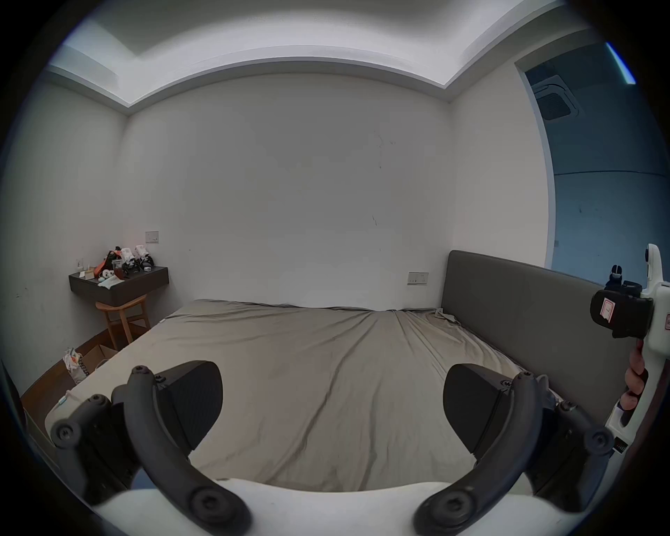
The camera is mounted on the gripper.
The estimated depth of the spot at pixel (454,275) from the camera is 1.3 meters.
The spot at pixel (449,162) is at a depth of 1.3 meters.
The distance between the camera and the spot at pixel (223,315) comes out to 1.1 meters.
